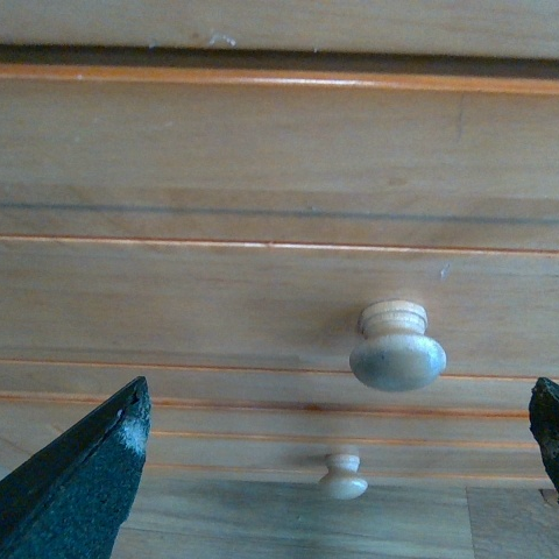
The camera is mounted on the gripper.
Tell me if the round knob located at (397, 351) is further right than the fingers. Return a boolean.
true
